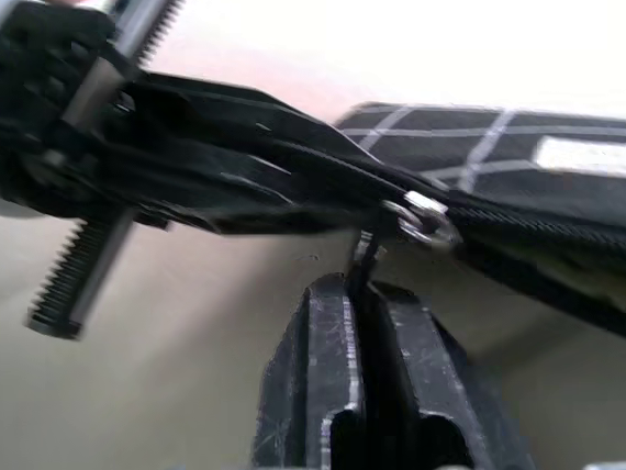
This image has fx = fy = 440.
Question: camera to point (57, 88) distance pls
A: 4 inches
B: 8 inches
Answer: A

Question: If I'm looking through this camera, how far away is point (167, 146)?
A: 1 inch
B: 2 inches
C: 4 inches
D: 9 inches
Answer: C

Question: Going by depth from the camera, is point (116, 183) the nearer one relative to point (403, 361)?
A: No
B: Yes
Answer: A

Question: What's the depth to point (112, 157)?
A: 4 inches
B: 3 inches
Answer: A

